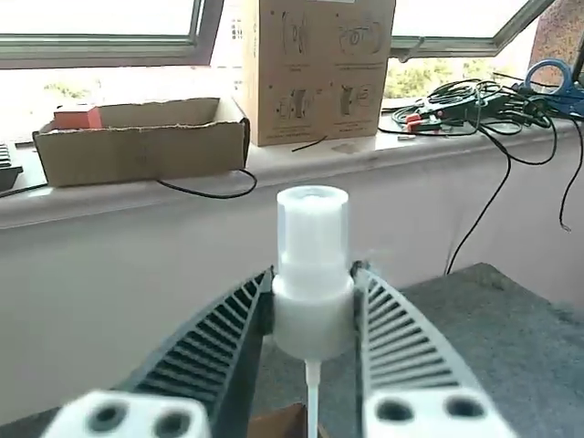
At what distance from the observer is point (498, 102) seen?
69.0 cm

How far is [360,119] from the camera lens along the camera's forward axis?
1.923 feet

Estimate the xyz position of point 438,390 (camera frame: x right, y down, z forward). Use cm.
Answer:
(2.8, 3.3, 7.9)

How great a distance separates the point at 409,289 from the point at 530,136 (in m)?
0.323

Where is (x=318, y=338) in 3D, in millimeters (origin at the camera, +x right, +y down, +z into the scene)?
(8, 36, 122)

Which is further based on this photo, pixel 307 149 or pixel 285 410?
pixel 307 149

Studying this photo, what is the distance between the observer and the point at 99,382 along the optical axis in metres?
0.494

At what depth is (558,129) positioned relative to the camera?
720 millimetres

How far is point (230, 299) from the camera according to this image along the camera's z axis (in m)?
0.117

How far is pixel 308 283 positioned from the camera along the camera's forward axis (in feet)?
0.386

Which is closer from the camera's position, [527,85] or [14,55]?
[14,55]

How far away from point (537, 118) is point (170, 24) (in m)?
0.700

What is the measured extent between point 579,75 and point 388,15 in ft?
1.909

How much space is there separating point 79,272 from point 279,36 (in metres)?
0.346

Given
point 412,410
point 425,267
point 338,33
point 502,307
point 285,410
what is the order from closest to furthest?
point 412,410, point 285,410, point 338,33, point 502,307, point 425,267

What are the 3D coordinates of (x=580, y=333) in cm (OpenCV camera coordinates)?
(42.5, 16.9, 60.4)

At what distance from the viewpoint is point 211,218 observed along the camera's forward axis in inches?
19.29

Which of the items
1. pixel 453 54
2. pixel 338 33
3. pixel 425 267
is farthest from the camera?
pixel 453 54

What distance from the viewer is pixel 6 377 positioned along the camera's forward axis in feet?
1.438

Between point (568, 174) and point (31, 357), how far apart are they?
936 millimetres

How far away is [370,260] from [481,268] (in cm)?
25.9

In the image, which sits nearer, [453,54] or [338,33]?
[338,33]

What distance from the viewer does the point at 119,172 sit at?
15.71 inches
